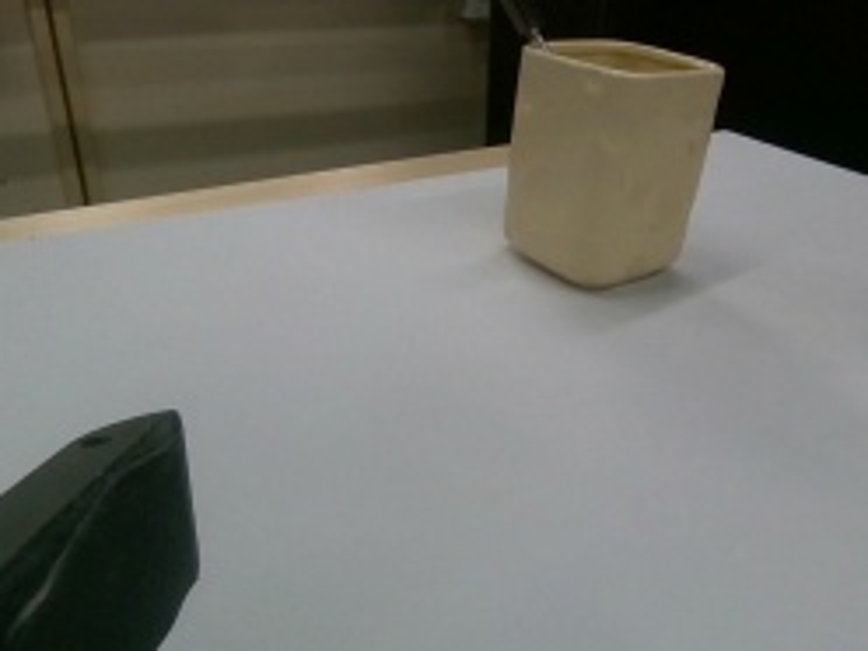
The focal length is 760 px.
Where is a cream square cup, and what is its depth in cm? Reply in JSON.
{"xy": [617, 99], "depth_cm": 34.2}
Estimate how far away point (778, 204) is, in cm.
54.8
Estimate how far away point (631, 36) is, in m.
1.409
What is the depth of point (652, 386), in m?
0.326
